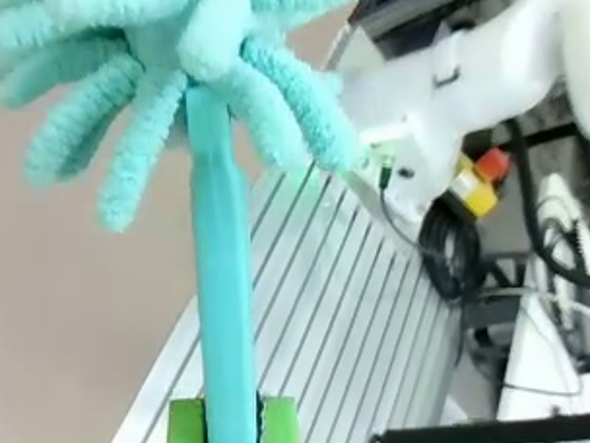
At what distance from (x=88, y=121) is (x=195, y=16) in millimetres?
29

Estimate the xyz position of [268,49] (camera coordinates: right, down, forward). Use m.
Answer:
(-0.004, -0.030, 0.121)

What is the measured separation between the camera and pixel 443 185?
899mm

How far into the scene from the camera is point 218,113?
12.0 cm

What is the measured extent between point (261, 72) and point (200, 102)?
12 millimetres

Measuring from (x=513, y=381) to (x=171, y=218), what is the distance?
60.6cm

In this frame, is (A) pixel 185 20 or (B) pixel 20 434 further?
(B) pixel 20 434

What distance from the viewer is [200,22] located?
0.358 ft

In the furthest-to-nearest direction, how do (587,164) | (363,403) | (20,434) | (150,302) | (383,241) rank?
(587,164) → (383,241) → (363,403) → (150,302) → (20,434)

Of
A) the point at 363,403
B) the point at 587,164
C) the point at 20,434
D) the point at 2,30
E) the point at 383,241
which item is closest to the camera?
the point at 2,30

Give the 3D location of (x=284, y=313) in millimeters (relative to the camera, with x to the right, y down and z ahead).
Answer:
(-11, 97, 737)

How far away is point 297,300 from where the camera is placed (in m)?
0.755

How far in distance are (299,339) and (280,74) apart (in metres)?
0.639

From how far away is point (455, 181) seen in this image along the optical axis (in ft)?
3.187

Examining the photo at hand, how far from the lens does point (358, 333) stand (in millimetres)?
821

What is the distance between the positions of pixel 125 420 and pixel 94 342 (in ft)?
0.168

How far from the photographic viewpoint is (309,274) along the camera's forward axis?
30.65 inches

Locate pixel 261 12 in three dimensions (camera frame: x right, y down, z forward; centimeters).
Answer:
(-0.5, -3.6, 11.9)

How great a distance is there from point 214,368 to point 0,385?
0.889ft

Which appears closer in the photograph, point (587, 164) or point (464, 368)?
point (464, 368)

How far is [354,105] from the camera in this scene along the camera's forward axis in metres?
0.850

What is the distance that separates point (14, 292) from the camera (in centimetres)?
36.7

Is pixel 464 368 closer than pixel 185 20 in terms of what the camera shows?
No
